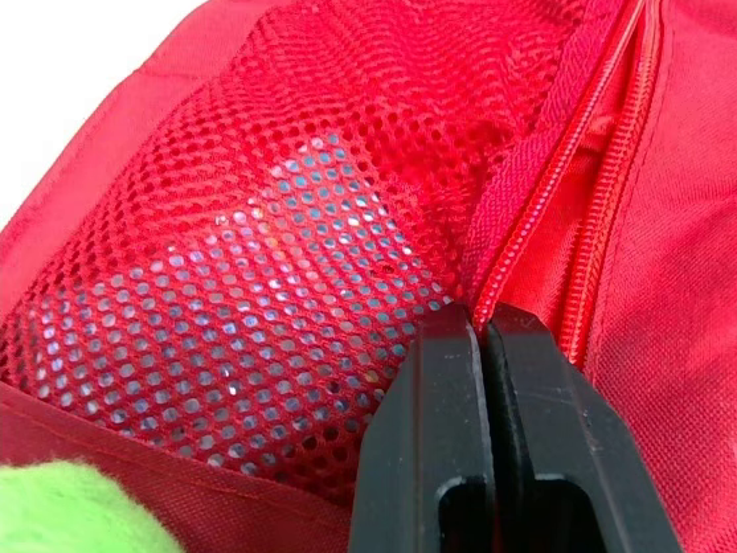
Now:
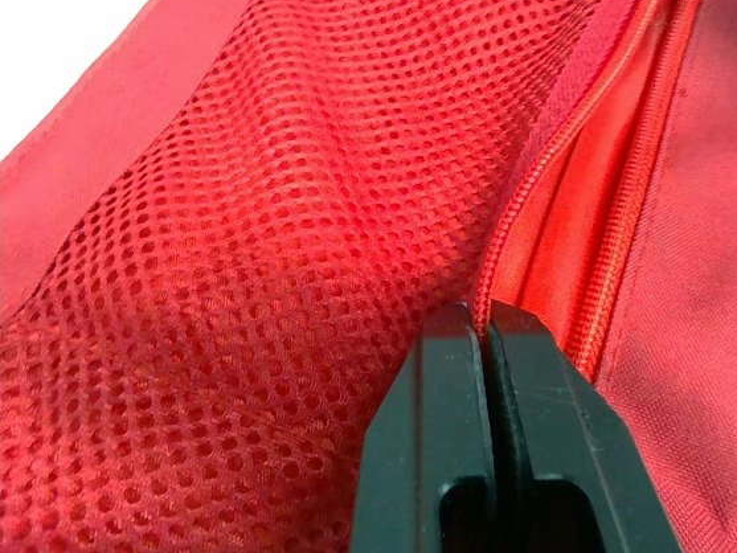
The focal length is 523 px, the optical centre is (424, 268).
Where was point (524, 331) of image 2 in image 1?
on the gripper
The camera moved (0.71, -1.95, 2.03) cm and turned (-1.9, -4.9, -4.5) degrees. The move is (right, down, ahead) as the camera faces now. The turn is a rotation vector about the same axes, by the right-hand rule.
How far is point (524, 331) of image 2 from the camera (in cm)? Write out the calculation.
Match in image 1: it moves with the camera, so can't triangulate
Depth by eye ≈ 7.5 cm
